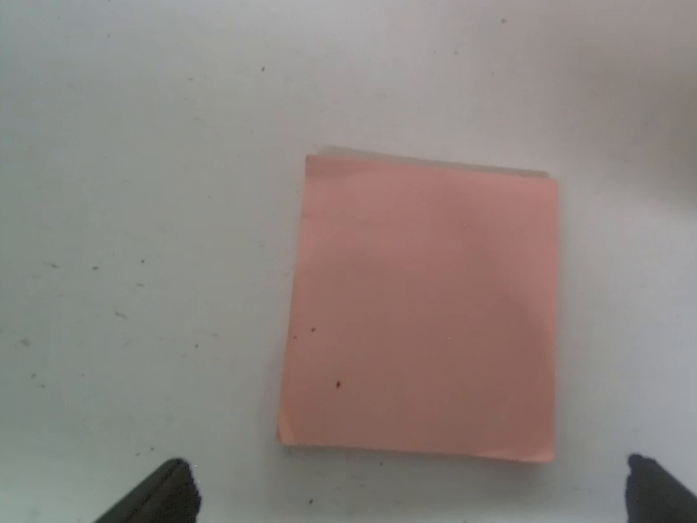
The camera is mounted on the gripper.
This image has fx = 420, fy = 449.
Operator: How far back from the lens is the surface at column 288, row 443 (centimetres)? Format: JSON
Robot: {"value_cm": 12.3}
Operator: How long would a straight line from the surface at column 272, row 430 to the surface at column 561, row 424 be (centimetres)? Format: JSON
Robot: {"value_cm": 8.3}
Operator: Give me the range from the camera to the surface at column 272, row 430. I need it in centimetres. Format: JSON
Robot: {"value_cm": 12.7}
Operator: What distance separates the surface at column 288, row 443 from the surface at column 78, row 143 (centimetres)? Format: JSON
Robot: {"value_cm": 10.2}
Operator: Could you estimate how far the surface at column 652, row 452 is from the camera (centimetres)? Format: JSON
Robot: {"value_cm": 11.3}
Operator: If I'm looking through this camera, how far away is the surface at column 83, row 499 (centimetres)? Format: JSON
Robot: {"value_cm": 13.2}
Operator: please estimate depth for the surface at column 561, row 424
I need it in centimetres. Format: JSON
Robot: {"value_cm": 11.8}
